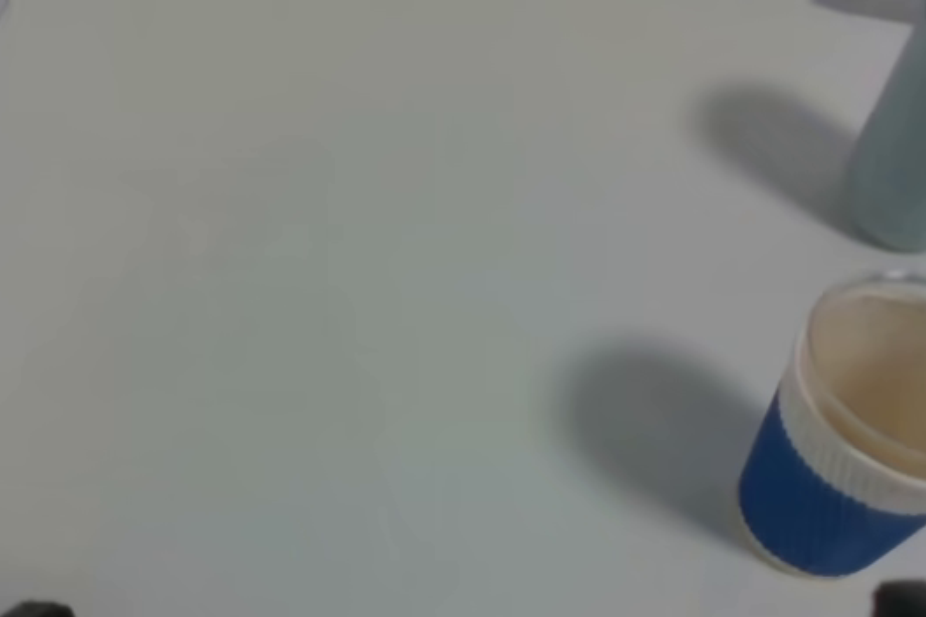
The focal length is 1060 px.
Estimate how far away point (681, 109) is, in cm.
60.2
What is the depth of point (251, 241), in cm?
54.0
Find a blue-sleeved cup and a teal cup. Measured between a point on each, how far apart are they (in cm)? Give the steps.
Blue-sleeved cup: at (853, 460), depth ≈ 36.0 cm
Teal cup: at (911, 141), depth ≈ 49.3 cm
Difference across the image ≈ 16.3 cm
Depth difference = 49.3 − 36.0 = 13.3 cm
Straight-line distance = √(difference across the image² + depth difference²) = √(16.3² + 13.3²) = 21.0 cm
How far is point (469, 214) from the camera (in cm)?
55.2
